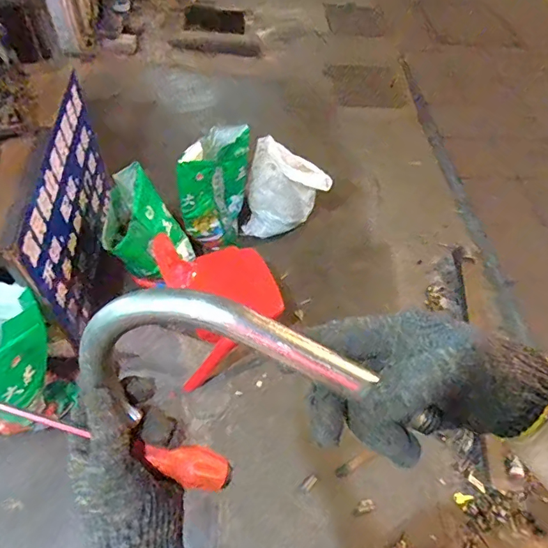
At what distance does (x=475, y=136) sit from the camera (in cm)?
173.3

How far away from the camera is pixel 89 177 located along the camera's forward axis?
1.470 metres

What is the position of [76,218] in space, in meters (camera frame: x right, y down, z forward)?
(-0.579, -0.162, 1.329)

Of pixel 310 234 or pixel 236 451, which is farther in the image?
pixel 310 234

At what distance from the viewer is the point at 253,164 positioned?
5.358 ft

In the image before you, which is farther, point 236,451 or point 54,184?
point 236,451

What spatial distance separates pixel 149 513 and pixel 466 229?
180.2cm

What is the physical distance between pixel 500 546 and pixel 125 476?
1.404 meters

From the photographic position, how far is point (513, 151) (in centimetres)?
166.3

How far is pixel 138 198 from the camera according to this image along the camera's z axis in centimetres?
133.7

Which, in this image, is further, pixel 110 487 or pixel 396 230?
pixel 396 230

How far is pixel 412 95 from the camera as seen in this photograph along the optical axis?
2.079m

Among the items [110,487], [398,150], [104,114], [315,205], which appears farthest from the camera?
[104,114]

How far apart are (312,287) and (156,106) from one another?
1231 millimetres

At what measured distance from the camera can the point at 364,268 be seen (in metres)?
1.798

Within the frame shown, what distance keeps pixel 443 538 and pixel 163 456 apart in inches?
48.94

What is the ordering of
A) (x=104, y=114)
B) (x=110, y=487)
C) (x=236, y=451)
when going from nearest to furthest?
(x=110, y=487) → (x=236, y=451) → (x=104, y=114)

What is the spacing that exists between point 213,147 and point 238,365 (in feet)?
2.444

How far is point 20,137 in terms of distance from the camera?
1117 mm

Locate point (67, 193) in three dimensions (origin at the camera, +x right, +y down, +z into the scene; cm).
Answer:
(-57.4, -22.3, 125.6)

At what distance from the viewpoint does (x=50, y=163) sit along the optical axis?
46.72 inches

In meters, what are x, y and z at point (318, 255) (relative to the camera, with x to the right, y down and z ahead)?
(0.173, -0.071, 1.759)

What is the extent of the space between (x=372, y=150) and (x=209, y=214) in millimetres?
983
